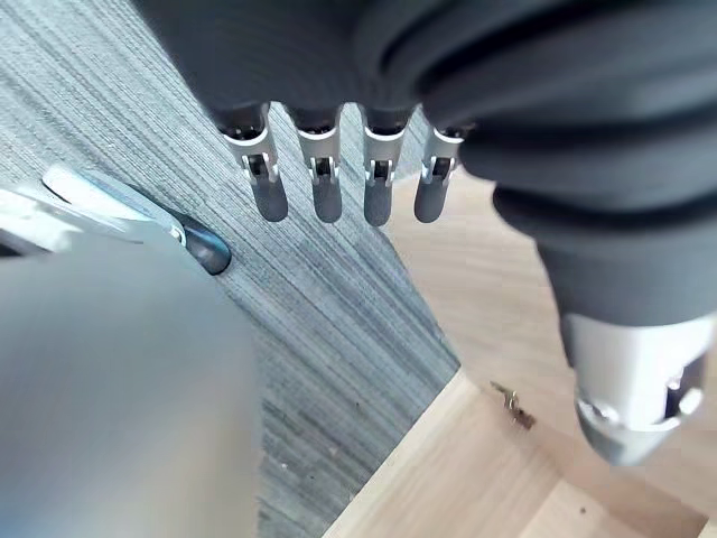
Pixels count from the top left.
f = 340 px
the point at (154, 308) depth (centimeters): 16
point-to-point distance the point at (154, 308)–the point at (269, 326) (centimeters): 42
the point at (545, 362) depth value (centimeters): 41
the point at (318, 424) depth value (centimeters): 63
